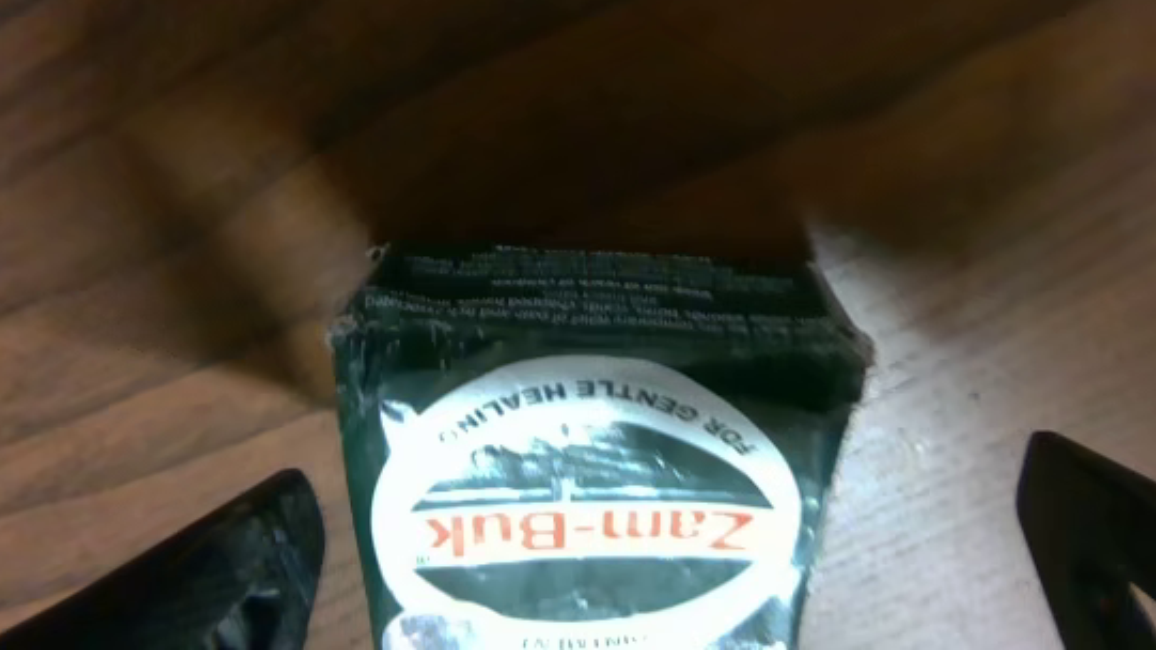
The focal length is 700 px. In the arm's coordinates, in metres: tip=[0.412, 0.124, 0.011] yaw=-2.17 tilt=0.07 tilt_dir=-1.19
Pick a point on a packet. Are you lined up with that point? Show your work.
Packet: pixel (597, 396)
Spot straight below the gripper: (648, 516)
Gap right in the image ≈ -0.006 m
Gap up in the image ≈ 0.023 m
Image right, in the arm's axes = (cos(yaw), sin(yaw)) = (cos(-2.17), sin(-2.17)) = (-0.564, -0.826)
Image up, in the arm's axes = (-sin(yaw), cos(yaw)) = (0.826, -0.564)
Move = gap right × image right + gap up × image up = -0.006 × (-0.564, -0.826) + 0.023 × (0.826, -0.564) = (0.022, -0.008) m
Target = tip + move = (0.412, 0.124) + (0.022, -0.008) = (0.434, 0.116) m
Length of the move = √(0.022² + (-0.008)²) = 0.023 m
Lined up (within 0.02 m)? 0.023 ≥ 0.02, so no
